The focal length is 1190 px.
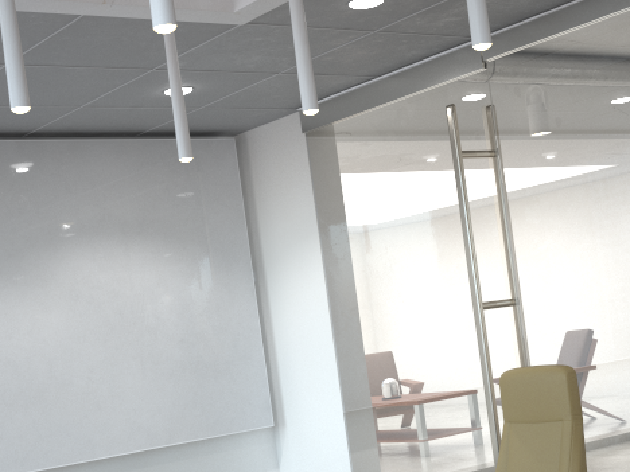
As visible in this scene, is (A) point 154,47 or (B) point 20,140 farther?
(B) point 20,140

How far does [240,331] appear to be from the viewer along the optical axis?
994cm

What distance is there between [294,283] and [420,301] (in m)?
1.54

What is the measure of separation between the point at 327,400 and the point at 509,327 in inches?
84.0

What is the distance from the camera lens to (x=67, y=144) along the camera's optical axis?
363 inches

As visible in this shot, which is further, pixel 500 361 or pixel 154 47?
pixel 500 361

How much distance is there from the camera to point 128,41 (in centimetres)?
692

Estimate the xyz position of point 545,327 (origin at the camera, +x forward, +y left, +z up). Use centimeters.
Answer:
(781, -151, -60)

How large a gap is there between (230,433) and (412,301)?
2045 millimetres

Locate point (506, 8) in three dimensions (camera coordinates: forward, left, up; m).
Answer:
(7.44, -1.16, 1.37)

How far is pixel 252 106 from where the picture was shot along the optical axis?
367 inches

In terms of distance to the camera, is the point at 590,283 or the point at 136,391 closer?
the point at 590,283

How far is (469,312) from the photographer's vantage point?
8.34m

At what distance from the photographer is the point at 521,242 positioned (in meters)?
7.94

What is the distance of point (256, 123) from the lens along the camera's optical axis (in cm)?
1001

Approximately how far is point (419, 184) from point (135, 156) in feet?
7.81

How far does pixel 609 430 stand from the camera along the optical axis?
7449 mm

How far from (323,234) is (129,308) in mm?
1640

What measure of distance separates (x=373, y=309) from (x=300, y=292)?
94cm

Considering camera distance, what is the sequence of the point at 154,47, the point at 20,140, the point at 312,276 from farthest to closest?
the point at 312,276
the point at 20,140
the point at 154,47

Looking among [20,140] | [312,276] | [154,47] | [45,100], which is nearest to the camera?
[154,47]

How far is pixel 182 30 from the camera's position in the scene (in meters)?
6.86

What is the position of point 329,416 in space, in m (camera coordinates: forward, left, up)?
(9.65, -0.12, -1.47)
